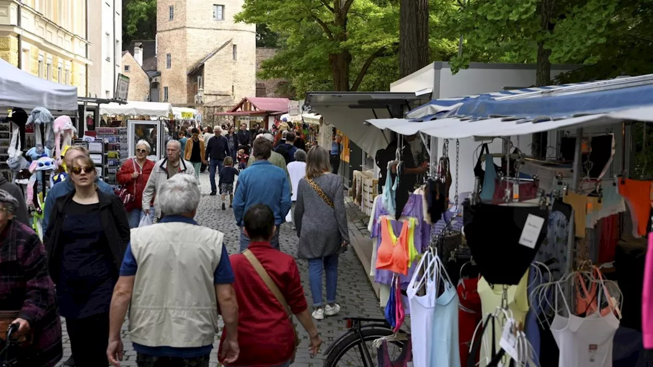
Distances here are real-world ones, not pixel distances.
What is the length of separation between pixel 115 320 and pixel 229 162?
13.7 m

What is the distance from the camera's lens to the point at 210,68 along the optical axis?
232 ft

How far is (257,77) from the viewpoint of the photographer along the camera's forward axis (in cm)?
3192

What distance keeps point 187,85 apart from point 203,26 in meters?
5.44

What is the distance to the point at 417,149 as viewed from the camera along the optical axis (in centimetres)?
1281

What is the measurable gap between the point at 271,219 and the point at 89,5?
3707 cm

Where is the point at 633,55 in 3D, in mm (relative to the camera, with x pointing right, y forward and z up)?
(3948, 10445, 1651)

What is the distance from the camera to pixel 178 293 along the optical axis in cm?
413

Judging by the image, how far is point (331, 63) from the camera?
2802 cm

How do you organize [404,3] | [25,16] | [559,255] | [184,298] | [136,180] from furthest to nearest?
[25,16] > [404,3] > [136,180] > [559,255] > [184,298]

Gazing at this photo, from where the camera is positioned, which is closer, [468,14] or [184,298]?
[184,298]

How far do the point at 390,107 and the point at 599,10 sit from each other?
431 cm

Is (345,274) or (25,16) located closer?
(345,274)

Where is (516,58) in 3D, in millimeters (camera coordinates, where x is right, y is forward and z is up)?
(3062, 13117, 2015)

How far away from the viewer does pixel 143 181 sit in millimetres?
9820

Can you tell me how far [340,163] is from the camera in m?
23.6

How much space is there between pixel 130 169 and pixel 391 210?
442cm

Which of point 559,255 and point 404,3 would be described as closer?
point 559,255

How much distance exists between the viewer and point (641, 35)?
1081 centimetres

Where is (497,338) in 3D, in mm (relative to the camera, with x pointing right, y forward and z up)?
(956, 4547, -870)

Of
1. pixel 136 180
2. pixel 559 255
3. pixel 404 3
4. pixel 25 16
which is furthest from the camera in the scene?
pixel 25 16

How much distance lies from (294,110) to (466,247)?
89.3ft

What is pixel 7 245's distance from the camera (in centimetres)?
443
